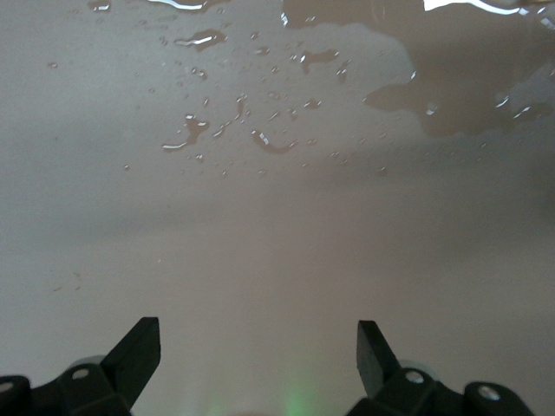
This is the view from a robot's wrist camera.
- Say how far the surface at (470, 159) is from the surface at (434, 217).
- 7.9 cm.
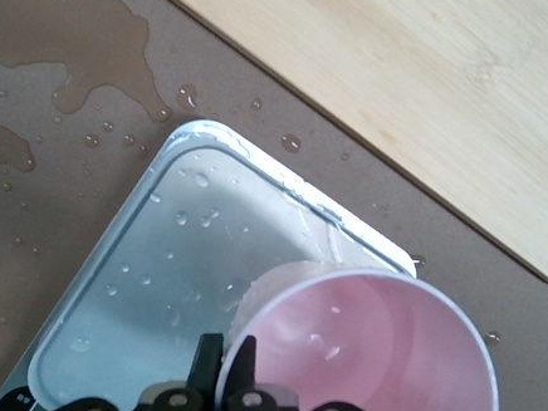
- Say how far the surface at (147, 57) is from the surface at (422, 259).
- 18.2 cm.
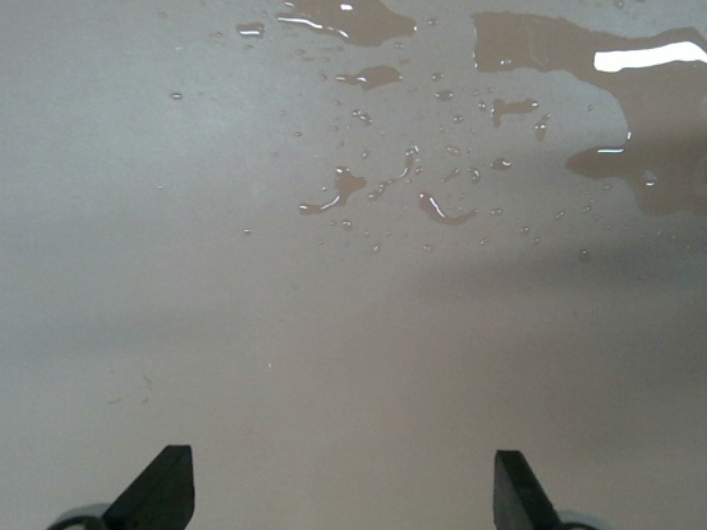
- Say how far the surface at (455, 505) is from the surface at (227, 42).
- 49.8 cm.
